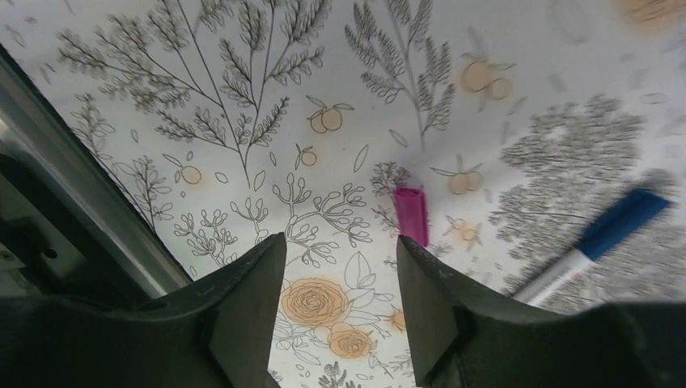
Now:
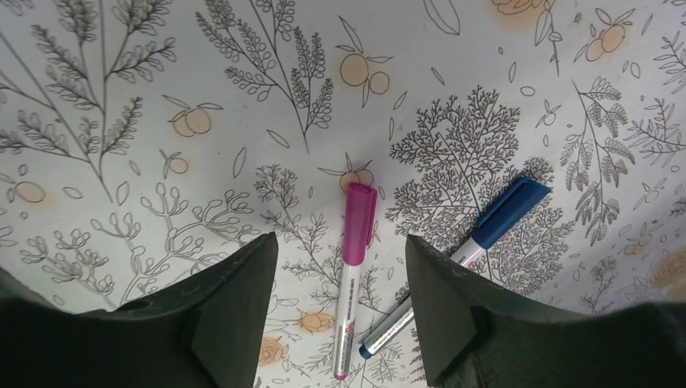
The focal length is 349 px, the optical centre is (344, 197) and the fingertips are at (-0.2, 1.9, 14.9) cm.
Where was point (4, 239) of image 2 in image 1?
[165, 213]
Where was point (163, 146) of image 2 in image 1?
[299, 141]
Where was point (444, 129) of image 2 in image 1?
[558, 135]
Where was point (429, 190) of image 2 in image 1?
[536, 196]
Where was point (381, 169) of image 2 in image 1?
[490, 172]
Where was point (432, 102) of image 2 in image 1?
[549, 108]
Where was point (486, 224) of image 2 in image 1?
[596, 236]
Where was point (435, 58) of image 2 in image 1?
[557, 65]
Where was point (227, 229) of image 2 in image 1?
[340, 220]
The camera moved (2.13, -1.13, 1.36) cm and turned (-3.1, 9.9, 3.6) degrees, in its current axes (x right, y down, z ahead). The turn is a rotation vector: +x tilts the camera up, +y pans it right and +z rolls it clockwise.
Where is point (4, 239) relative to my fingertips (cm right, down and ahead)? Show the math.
In image 1: (165, 213)
Lens distortion: small
Corrected for the turn = (165, 213) rotated by (3.1, -9.9, -3.6) degrees = (82, 209)
Disparity in x = 82 - 4 = 78 px
Pixels from centre = 82 - 344 = -262 px
Depth = (focal length · move right - pixels from centre · move ahead) / disparity = (349 · 2.13 - (-262) · 1.36) / 78 = (743.37 - (-356.32)) / 78 = 1099.69 / 78 = 14.1 cm
Right of the camera ≈ -13.9 cm
Down from the camera ≈ 1.7 cm
From the fingertips = (right, down, depth) - fingertips = (-13.9, 1.7, 14.1) - (-0.2, 1.9, 14.9) = (-13.7, -0.2, -0.8) cm
Is that point where the fingertips would close? no
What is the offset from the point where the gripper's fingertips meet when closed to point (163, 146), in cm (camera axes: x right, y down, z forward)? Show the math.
In image 1: (299, 141)
Lens distortion: small
Corrected for the turn = (299, 141) rotated by (3.1, -9.9, -3.6) degrees = (231, 124)
Disparity in x = 231 - 163 = 68 px
Pixels from centre = 231 - 344 = -113 px
Depth = (focal length · move right - pixels from centre · move ahead) / disparity = (349 · 2.13 - (-113) · 1.36) / 68 = (743.37 - (-153.68)) / 68 = 897.05 / 68 = 13.2 cm
Right of the camera = (x - centre x) · depth / focal length = (163 - 344) · 13.2 / 349 = -6.8 cm
Down from the camera = (y - centre y) · depth / focal length = (146 - 197) · 13.2 / 349 = -1.9 cm
From the fingertips = (right, down, depth) - fingertips = (-6.8, -1.9, 13.2) - (-0.2, 1.9, 14.9) = (-6.6, -3.8, -1.7) cm
Is that point where the fingertips would close? no
